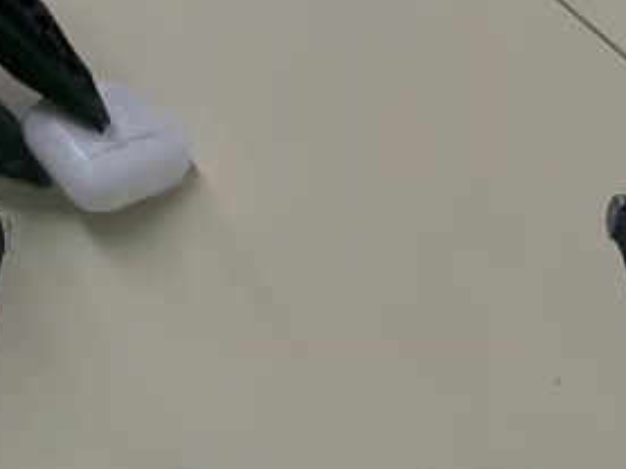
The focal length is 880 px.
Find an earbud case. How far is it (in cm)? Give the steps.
Location: (120, 161)
Opposite edges: (46, 169), (170, 122)
Size in the image = √((170 - 46)² + (169 - 122)²) = 133 px
Real size ≈ 4.2 cm
Distance = focal length · real size / size in the image = 880 · 4.2 / 133 = 27.8 cm
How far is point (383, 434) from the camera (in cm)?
23.3
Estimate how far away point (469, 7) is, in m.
0.357
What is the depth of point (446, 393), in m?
0.240
